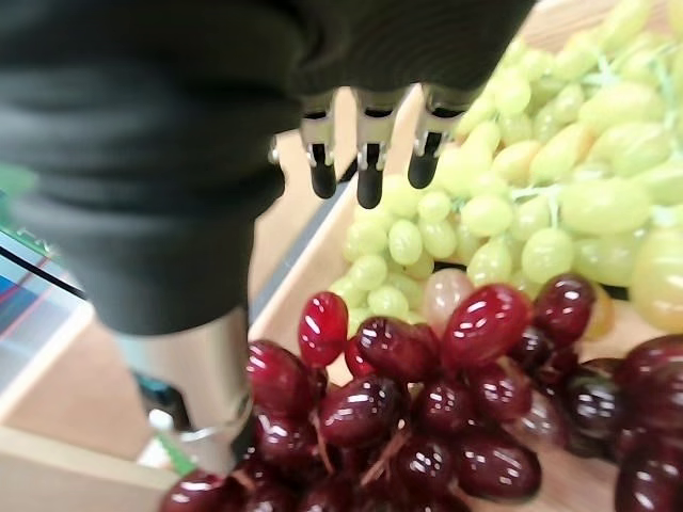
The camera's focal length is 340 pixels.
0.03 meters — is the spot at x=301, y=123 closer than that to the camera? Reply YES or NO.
NO
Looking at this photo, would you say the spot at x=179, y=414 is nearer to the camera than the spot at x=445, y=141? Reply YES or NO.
YES
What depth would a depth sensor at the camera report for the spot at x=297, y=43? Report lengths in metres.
0.055 meters
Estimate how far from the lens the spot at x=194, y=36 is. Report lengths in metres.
0.045 meters
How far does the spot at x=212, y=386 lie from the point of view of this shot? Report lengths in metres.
0.080 meters
